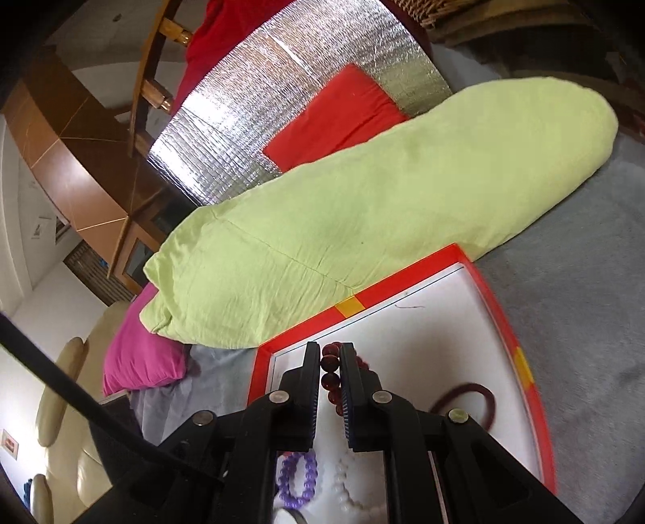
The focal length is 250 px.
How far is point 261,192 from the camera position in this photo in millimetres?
341

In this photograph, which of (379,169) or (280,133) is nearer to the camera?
(379,169)

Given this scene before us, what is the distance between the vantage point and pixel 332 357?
121mm

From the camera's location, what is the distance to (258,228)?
28.0 centimetres

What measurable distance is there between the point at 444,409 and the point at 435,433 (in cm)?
10.0

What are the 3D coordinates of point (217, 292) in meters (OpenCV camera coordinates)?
(-0.148, 0.010, 0.314)

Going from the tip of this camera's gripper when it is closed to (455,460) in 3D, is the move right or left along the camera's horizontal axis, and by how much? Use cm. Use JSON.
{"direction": "right", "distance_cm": 3.5}

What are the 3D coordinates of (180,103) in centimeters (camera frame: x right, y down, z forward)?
(-50.2, -62.1, 57.0)

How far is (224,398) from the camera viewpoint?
1.167 feet

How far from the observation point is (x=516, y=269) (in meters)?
0.17

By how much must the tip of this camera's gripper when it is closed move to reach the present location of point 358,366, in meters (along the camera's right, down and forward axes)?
(0.013, 0.001, -0.021)

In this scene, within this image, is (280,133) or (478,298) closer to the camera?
(478,298)

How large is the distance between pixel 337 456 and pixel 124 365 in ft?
2.04

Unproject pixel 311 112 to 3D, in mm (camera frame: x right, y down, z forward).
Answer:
(-44, -501, 595)

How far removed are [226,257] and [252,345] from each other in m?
0.15

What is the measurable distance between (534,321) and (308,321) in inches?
8.82

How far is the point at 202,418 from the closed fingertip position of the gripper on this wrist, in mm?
77

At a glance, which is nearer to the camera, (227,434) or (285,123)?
(227,434)

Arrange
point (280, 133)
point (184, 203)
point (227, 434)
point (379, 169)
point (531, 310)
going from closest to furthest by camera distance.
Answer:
point (227, 434), point (531, 310), point (379, 169), point (280, 133), point (184, 203)

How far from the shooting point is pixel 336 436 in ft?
0.61

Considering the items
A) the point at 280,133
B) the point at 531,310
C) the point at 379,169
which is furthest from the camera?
the point at 280,133

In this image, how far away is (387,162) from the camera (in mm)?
224

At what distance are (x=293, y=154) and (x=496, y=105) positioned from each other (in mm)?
624

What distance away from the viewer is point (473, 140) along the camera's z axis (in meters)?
0.17

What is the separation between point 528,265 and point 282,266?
25.2 cm

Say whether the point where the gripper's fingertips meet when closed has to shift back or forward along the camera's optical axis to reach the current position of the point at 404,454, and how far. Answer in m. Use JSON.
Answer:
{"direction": "back", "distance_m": 0.077}

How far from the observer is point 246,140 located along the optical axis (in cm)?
69.9
